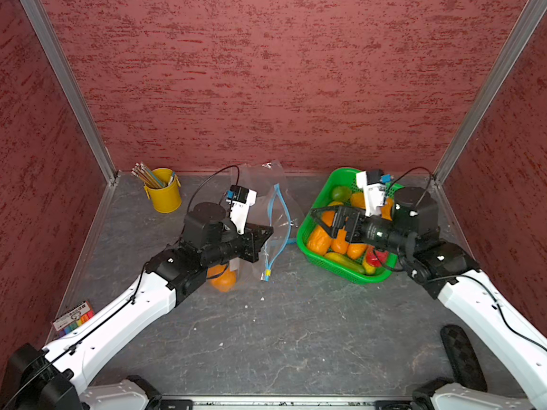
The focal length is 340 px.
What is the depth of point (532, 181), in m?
0.850
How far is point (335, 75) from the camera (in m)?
0.959
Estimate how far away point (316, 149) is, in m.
1.171
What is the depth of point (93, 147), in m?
1.144
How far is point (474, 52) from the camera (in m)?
0.923
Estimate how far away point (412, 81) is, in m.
0.975
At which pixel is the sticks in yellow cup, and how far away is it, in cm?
(139, 169), 99.8 cm
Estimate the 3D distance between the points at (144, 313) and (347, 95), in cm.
82.0
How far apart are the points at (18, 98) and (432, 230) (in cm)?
91.6
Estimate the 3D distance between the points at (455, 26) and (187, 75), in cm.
70.6
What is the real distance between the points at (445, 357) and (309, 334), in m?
0.335
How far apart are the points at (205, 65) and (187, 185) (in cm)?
42.2
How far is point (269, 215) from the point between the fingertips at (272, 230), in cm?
3.5
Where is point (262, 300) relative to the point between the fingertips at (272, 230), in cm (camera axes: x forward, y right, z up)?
17.6, -2.1, -20.3
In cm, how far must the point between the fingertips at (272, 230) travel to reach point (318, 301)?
30.3
